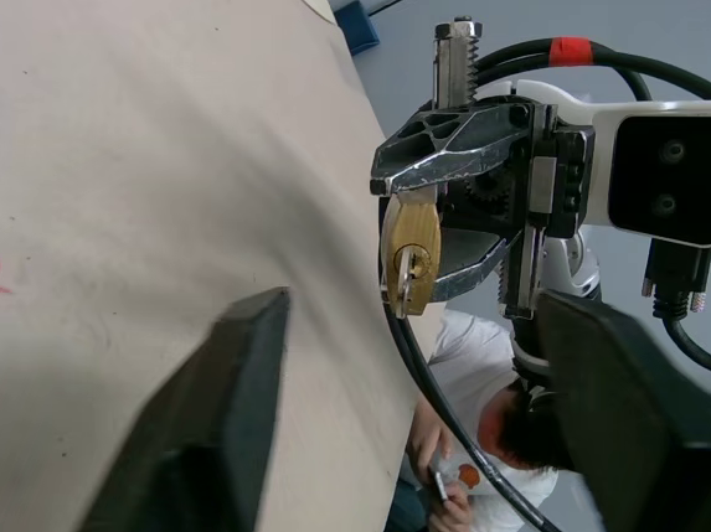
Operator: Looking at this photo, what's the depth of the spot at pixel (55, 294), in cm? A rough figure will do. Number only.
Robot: 12
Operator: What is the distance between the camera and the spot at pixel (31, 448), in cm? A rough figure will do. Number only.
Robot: 10
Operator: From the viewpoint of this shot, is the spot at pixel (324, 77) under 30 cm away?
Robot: no
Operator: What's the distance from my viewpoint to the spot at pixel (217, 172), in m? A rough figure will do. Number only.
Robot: 0.22
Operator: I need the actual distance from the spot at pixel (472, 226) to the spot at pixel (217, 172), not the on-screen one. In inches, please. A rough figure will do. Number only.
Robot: 4
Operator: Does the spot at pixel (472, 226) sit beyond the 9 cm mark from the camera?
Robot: yes
